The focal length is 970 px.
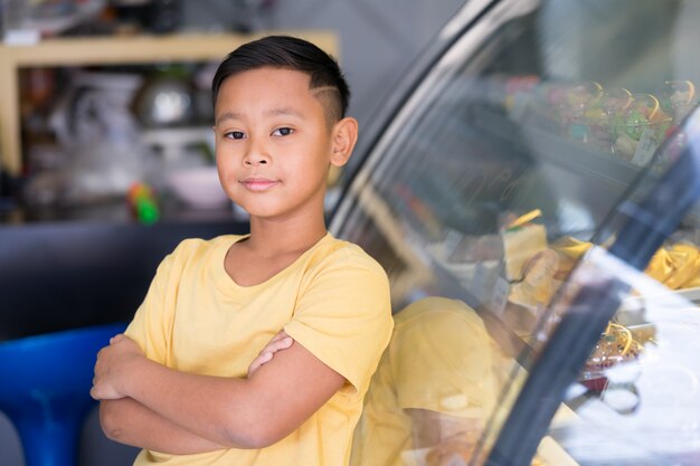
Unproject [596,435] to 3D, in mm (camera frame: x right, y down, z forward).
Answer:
(234, 192, 922)

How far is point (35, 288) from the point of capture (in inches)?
98.5

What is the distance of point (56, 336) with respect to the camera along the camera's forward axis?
4.95 ft

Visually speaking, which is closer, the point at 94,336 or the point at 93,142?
the point at 94,336

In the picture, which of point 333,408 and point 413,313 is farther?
point 413,313

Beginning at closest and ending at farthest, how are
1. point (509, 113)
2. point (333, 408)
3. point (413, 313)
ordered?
1. point (333, 408)
2. point (413, 313)
3. point (509, 113)

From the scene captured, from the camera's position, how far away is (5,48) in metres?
2.66

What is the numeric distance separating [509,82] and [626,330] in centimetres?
70

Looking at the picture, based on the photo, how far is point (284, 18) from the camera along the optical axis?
3.37 metres

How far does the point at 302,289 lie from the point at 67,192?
1.87 meters

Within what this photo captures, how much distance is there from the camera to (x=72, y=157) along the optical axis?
2.77 m

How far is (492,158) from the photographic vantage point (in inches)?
56.1

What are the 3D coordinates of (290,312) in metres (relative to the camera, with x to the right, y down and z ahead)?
(-0.06, 0.08, 1.00)

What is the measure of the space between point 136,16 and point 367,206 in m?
1.49

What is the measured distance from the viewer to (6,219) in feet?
8.19

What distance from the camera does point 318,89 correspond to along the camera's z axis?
103 cm

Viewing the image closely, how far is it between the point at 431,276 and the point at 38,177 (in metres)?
1.68

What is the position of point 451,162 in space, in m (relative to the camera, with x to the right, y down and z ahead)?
(0.16, -0.11, 1.55)

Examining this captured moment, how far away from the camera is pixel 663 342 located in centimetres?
91

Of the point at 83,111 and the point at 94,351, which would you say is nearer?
the point at 94,351

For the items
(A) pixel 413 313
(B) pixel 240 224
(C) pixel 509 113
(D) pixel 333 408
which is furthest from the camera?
(B) pixel 240 224

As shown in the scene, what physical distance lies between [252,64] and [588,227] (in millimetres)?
404

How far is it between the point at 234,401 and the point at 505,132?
2.24ft
